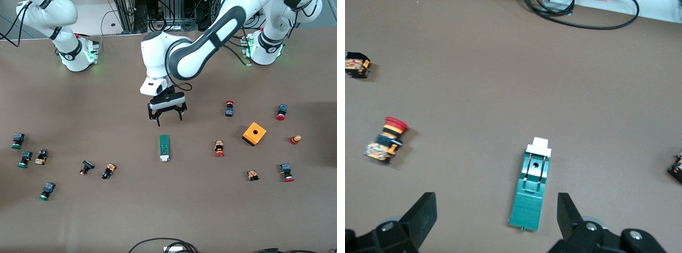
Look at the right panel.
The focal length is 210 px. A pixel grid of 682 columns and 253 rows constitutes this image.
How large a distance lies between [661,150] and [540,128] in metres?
0.22

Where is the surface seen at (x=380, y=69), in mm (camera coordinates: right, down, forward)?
(-284, -123, 440)

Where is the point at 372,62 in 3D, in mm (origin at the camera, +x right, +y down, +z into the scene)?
(-305, -139, 446)

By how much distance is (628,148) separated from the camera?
1.228 feet

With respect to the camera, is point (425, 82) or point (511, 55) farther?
point (511, 55)

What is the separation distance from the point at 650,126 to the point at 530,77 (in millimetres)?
254

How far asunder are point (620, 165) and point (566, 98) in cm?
16.1

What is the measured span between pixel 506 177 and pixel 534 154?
0.07m

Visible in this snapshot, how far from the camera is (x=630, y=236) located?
0.315 feet

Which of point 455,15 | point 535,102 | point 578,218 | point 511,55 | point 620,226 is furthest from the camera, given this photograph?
point 455,15

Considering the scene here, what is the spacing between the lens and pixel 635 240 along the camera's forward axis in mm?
92

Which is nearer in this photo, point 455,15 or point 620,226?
point 620,226

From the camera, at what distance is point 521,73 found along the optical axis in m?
0.44

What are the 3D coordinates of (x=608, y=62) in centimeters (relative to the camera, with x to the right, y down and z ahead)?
(20.9, -14.2, 45.3)

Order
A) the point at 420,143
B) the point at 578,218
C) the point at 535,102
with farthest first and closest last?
the point at 535,102, the point at 420,143, the point at 578,218

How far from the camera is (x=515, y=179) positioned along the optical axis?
0.35m

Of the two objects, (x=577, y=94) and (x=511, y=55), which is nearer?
(x=577, y=94)

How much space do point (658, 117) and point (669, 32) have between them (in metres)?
0.24

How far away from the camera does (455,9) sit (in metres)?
0.51

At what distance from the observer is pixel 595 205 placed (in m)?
0.33

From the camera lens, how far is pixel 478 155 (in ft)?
1.20

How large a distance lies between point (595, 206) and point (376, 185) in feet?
1.20

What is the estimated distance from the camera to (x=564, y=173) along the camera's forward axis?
13.99 inches
